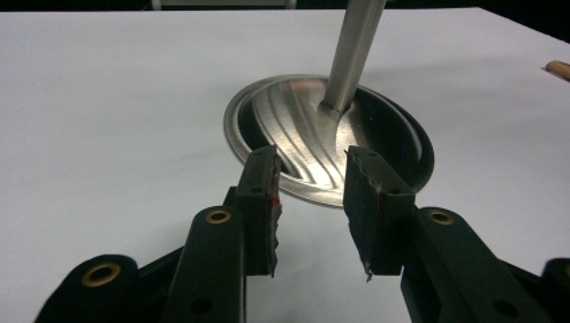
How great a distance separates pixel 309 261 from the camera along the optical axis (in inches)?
5.22

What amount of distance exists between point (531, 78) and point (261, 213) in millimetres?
411

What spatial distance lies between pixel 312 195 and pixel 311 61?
0.582ft

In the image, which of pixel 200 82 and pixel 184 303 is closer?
pixel 184 303

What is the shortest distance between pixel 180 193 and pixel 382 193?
10.9 cm

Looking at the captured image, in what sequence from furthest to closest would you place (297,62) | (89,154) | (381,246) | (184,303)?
(297,62), (89,154), (381,246), (184,303)

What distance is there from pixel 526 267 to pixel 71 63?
0.327 m

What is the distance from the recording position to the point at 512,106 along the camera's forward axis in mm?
280

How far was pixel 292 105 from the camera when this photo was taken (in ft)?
0.694

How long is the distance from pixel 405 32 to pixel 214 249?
0.428 metres

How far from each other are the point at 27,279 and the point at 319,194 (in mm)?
129

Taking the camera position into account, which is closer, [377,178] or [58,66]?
[377,178]

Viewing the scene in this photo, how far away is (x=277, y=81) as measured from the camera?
0.778 ft

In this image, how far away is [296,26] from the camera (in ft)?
1.171

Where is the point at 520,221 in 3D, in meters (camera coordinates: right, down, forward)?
(0.138, 0.035, 0.170)

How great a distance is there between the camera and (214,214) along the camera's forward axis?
0.241 ft

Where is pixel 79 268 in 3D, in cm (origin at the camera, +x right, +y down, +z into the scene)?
(-4.1, 2.1, 5.8)

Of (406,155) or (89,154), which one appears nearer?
(89,154)

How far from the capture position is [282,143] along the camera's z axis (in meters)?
0.183

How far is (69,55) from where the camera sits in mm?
236

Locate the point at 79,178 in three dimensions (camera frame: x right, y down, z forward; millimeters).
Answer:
(-105, 8, 148)

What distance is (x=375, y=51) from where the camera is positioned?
33.1 cm

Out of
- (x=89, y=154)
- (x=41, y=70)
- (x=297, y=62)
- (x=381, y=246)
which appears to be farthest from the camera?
(x=297, y=62)
